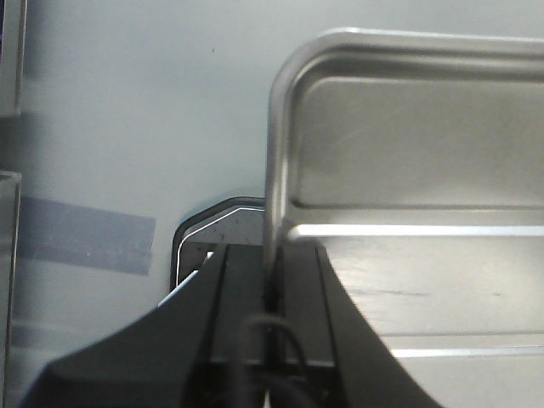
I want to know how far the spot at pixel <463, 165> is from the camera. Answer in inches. 5.8in
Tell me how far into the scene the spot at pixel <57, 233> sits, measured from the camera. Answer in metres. 0.987m
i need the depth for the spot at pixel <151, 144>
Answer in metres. 0.916m
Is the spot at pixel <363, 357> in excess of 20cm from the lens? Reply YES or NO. NO
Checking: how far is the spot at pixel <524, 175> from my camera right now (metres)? 0.156m
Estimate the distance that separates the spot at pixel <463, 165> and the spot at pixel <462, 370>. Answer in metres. 0.097m
